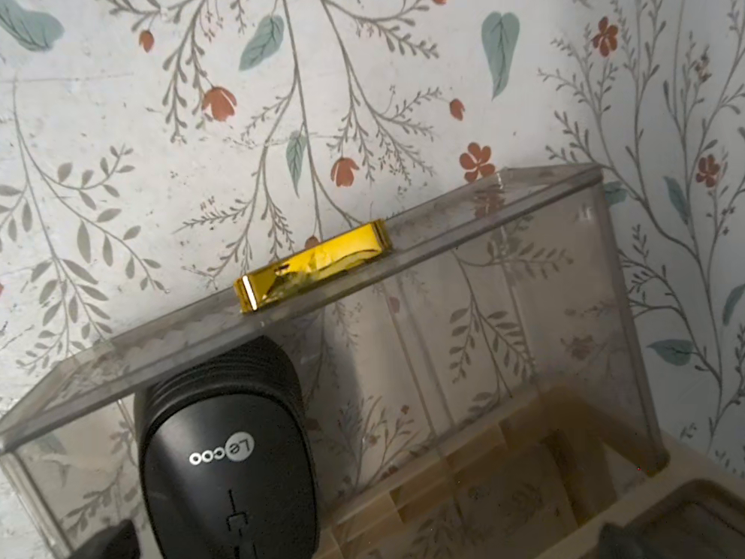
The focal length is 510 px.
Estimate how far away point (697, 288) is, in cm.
27.3
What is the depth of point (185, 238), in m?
0.193
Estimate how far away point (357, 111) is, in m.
0.203
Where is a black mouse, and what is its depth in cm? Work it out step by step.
Location: (227, 470)
Edge pixels: (141, 484), (310, 457)
Size in pixels = √((310 - 141)² + (484 - 457)²) = 171 px
Actual size ≈ 5.4 cm
Depth = focal length · actual size / size in pixels = 510 · 5.4 / 171 = 16.1 cm
